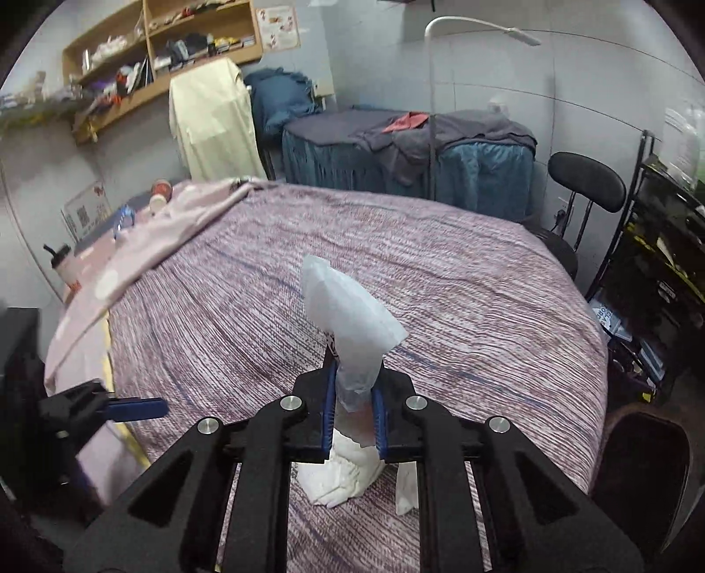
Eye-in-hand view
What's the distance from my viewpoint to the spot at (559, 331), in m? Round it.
0.17 m

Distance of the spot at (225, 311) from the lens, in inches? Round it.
11 in

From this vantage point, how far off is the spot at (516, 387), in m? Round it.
0.15 m

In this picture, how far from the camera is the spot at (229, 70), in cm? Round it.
106 cm

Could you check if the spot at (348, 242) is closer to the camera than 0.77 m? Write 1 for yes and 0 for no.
1

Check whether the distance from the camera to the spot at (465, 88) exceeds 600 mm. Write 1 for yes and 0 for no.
1

